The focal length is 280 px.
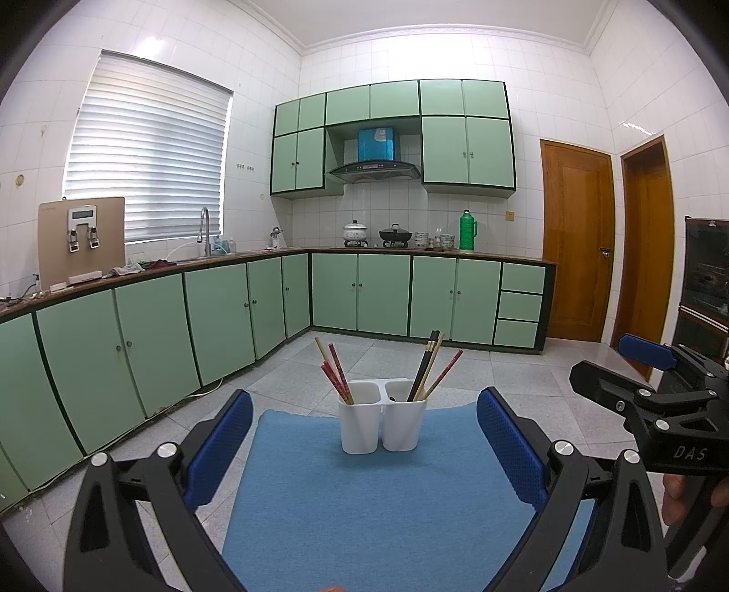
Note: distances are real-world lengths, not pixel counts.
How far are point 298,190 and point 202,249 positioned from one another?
3.726 feet

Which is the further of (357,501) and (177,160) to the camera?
(177,160)

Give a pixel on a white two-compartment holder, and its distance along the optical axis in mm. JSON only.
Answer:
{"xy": [360, 426], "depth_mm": 437}

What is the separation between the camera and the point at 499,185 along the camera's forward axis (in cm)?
189.6

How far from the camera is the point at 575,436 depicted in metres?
1.027

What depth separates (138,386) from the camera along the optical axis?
3.301 feet

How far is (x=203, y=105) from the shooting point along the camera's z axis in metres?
1.547

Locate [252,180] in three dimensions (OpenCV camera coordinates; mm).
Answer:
(-1077, -1246, 2330)

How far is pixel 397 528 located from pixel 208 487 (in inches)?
13.84

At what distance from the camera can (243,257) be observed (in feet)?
5.508

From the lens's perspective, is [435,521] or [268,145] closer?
[435,521]

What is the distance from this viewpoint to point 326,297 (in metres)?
2.561

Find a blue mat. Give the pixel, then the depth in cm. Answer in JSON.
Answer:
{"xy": [365, 501], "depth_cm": 35.5}

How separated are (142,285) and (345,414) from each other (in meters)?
1.218

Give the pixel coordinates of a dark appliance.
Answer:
[706,282]

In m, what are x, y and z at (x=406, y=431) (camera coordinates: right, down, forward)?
(0.073, 0.212, 0.451)

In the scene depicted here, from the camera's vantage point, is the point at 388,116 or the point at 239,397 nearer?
the point at 239,397

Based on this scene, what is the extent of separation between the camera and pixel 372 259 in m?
2.324

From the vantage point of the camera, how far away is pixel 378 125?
7.226 feet

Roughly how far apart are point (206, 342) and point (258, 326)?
1.567 ft
